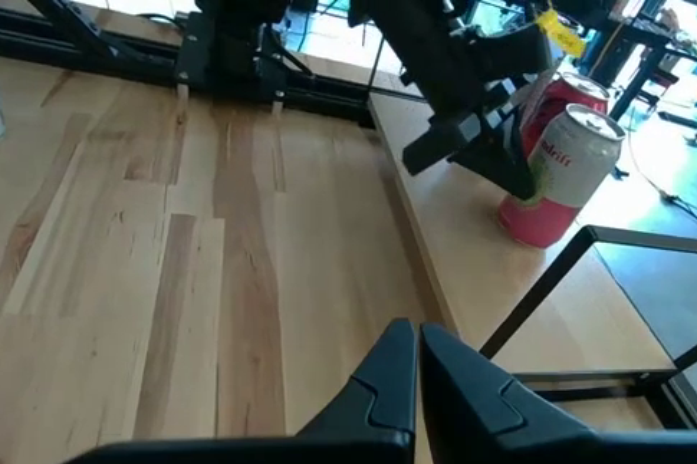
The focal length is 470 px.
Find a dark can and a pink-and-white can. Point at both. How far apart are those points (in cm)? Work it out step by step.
Dark can: at (572, 88), depth ≈ 43.6 cm
Pink-and-white can: at (572, 158), depth ≈ 38.4 cm
Difference in the image plane ≈ 8.1 cm
Depth difference = 43.6 - 38.4 = 5.2 cm
Distance = √(difference in the image plane² + depth difference²) = √(8.1² + 5.2²) = 9.6 cm
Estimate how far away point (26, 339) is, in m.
0.285
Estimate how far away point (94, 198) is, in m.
0.384
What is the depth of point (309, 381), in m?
0.326
